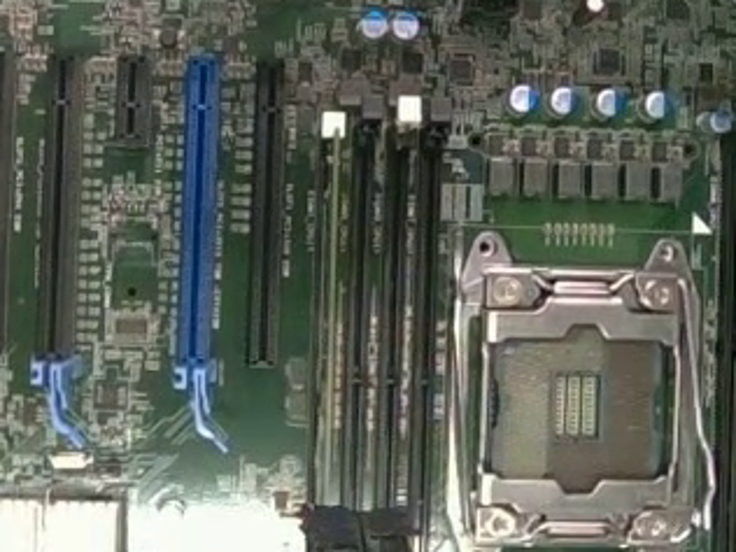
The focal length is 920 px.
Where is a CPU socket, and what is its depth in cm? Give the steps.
Location: (576, 394)
Edges: (579, 269), (579, 543)
Span in pixels = 543 - 269 = 274 px
Actual span ~ 8.3 cm
Depth = focal length * actual span / span in pixels = 920 * 8.3 / 274 = 27.9 cm
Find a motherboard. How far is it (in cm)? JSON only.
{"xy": [224, 231], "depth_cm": 28.0}
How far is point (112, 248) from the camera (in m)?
0.28
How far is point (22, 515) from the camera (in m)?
0.27
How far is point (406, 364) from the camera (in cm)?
27.9
